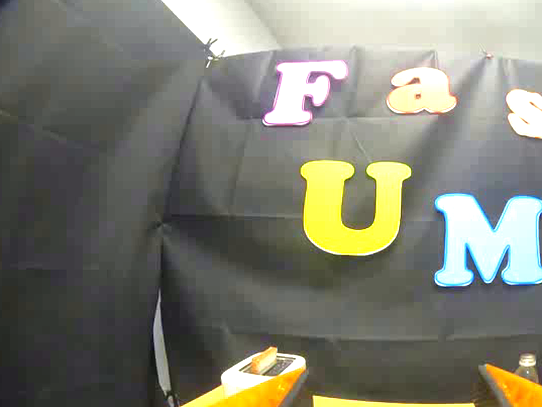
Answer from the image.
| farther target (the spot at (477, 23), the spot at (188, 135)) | the spot at (477, 23) |
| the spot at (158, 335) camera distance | 95.9 cm |
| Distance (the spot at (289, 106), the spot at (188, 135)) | 37.3 cm |
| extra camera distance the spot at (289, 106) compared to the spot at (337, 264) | 24.2 cm |
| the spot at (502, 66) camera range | 95.2 cm |
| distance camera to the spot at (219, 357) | 87.5 cm |
